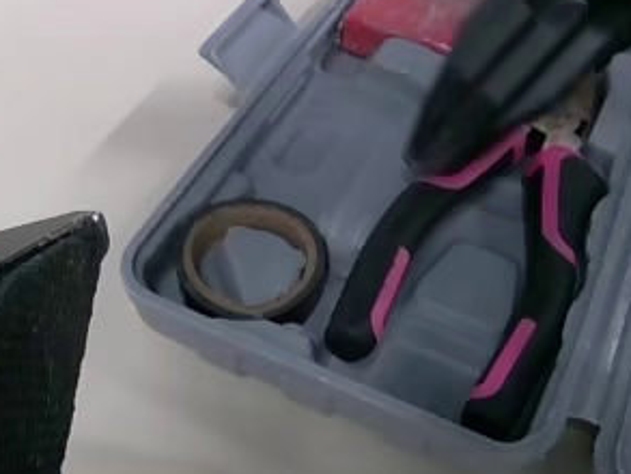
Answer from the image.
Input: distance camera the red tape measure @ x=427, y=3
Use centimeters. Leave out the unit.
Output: 30.8
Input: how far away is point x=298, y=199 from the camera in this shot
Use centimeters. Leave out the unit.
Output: 26.0
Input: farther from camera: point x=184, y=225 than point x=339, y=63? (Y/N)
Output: N.
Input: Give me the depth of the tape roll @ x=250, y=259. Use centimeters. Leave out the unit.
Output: 24.4
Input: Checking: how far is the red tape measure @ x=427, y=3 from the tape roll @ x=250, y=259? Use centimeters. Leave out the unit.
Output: 12.7
